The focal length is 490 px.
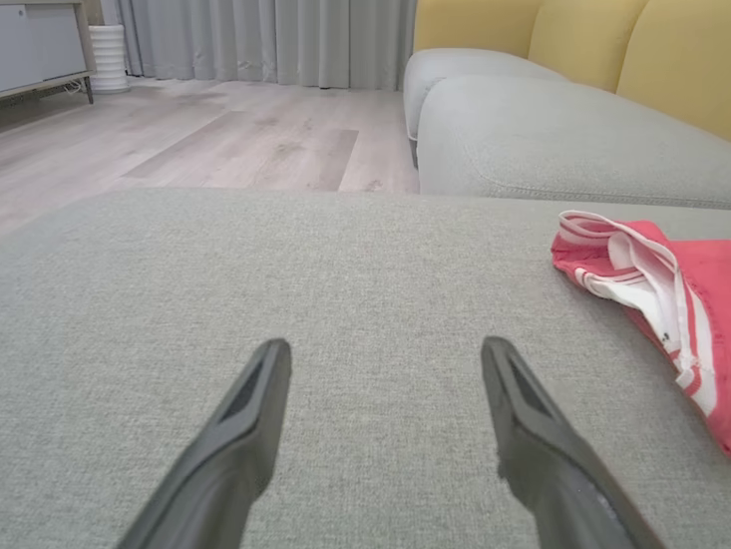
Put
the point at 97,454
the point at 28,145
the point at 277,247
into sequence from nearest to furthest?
the point at 97,454 < the point at 277,247 < the point at 28,145

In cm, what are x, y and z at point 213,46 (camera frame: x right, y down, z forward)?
(-104.7, -157.3, 352.7)

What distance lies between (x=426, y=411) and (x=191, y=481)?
0.152 meters

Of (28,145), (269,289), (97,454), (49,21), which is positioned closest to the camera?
(97,454)

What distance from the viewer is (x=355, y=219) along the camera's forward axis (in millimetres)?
397

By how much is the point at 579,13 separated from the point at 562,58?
174 millimetres

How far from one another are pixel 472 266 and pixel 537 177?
39.7 cm

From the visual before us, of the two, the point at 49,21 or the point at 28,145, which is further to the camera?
the point at 49,21

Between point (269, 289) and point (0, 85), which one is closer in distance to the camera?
point (269, 289)

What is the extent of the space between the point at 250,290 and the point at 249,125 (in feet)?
7.358

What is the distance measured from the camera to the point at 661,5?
1349 mm

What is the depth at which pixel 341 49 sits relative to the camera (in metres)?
3.483

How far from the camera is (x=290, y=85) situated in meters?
3.571

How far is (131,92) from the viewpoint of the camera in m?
3.067

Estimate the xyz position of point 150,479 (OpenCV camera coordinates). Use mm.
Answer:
(-81, 78, 180)

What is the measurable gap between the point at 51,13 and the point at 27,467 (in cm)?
280.4

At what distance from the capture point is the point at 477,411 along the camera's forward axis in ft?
0.683

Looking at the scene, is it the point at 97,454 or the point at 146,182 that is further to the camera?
the point at 146,182

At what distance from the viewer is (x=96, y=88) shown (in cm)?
288.3

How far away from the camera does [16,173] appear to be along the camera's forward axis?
65.13 inches

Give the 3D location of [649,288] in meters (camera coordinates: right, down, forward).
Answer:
(0.146, 0.007, 0.246)

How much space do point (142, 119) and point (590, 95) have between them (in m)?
2.024

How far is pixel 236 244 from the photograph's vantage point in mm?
350
